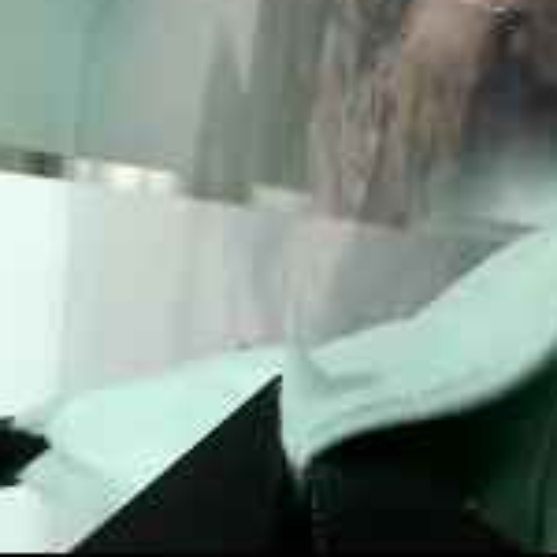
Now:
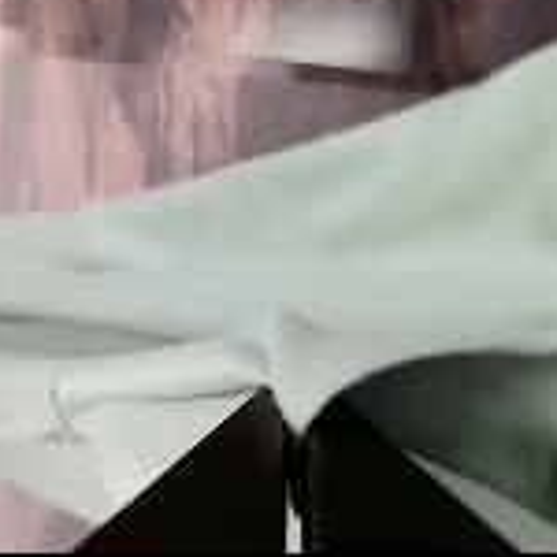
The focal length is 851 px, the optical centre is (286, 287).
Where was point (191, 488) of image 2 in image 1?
on the gripper
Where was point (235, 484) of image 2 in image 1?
on the gripper
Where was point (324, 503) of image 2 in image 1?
on the gripper
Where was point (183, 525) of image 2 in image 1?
on the gripper
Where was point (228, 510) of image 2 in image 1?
on the gripper
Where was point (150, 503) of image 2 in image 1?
on the gripper
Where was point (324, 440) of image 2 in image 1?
on the gripper
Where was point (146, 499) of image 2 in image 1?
on the gripper
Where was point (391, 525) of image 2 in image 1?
on the gripper
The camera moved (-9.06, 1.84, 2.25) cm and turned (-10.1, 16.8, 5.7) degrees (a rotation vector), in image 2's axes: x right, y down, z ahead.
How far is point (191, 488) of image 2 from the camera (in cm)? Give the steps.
Same point in image 1: it moves with the camera, so can't triangulate
Depth ~ 13.9 cm
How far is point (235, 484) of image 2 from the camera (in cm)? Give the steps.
Same point in image 1: it moves with the camera, so can't triangulate
Depth ~ 14.0 cm
